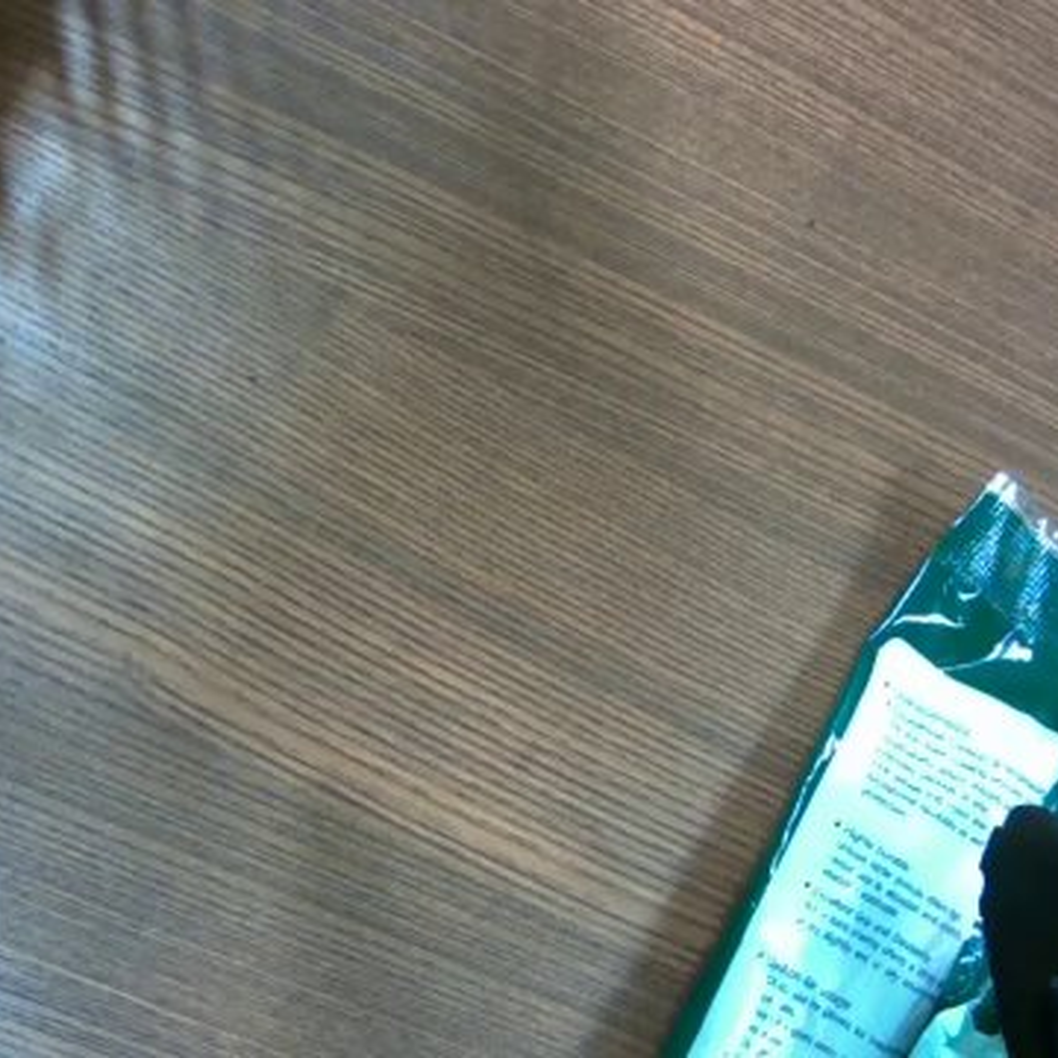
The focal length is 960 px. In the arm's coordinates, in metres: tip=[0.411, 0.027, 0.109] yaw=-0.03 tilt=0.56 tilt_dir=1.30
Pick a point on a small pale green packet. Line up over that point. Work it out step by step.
Small pale green packet: at (1044, 692)
Spot straight below the gripper: (403, 727)
Gap right in the image ~ 0.150 m
Gap up in the image ~ 0.008 m
Image right, in the arm's axes = (cos(yaw), sin(yaw)) = (cos(-0.03), sin(-0.03)) = (1.000, -0.030)
Image up, in the arm's axes = (-sin(yaw), cos(yaw)) = (0.030, 1.000)
Move = gap right * image right + gap up * image up = 0.150 * (1.000, -0.030) + 0.008 * (0.030, 1.000) = (0.150, 0.004) m
Target = tip + move = (0.411, 0.027) + (0.150, 0.004) = (0.561, 0.031) m
Length of the move = sqrt(0.150**2 + 0.004**2) = 0.150 m
Lined up before moving (within 0.02 m)? 0.150 >= 0.02, so no
